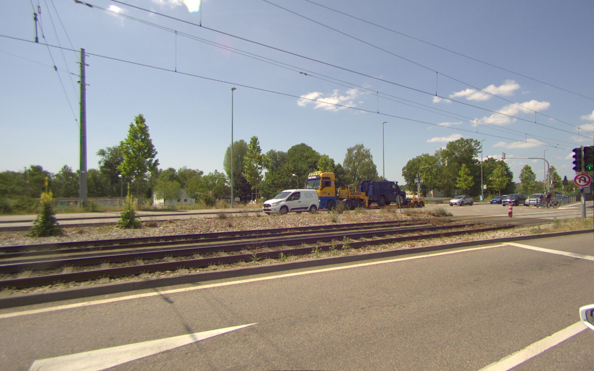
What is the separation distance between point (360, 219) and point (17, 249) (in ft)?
46.3

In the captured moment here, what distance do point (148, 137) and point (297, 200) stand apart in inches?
606

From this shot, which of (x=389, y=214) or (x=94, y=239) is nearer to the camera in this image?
(x=94, y=239)

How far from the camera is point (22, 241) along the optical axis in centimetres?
942

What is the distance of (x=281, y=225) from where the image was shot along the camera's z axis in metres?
14.1

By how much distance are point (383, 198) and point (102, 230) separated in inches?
1170

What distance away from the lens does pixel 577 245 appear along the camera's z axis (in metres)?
8.02

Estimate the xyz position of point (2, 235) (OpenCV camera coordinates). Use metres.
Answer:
(-9.72, 1.50, 9.98)

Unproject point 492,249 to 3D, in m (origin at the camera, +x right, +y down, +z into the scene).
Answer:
(4.69, 1.44, 7.40)

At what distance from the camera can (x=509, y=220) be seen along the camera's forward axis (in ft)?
50.0

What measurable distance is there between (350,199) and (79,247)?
27.0 meters

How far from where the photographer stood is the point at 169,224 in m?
13.3

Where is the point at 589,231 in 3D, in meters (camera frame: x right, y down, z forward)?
(10.43, 1.50, 10.94)

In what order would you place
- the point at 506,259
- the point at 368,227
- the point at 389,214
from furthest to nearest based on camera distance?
the point at 389,214 → the point at 368,227 → the point at 506,259

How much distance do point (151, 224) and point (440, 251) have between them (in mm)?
11428

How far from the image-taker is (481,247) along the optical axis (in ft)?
25.0

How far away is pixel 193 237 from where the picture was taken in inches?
433

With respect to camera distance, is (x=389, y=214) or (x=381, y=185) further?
(x=381, y=185)

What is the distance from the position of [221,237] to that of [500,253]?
7790mm

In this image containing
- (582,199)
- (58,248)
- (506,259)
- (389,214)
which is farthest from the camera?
(582,199)

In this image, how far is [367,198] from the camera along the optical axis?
33976 mm

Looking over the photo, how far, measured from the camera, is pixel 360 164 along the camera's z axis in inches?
3069
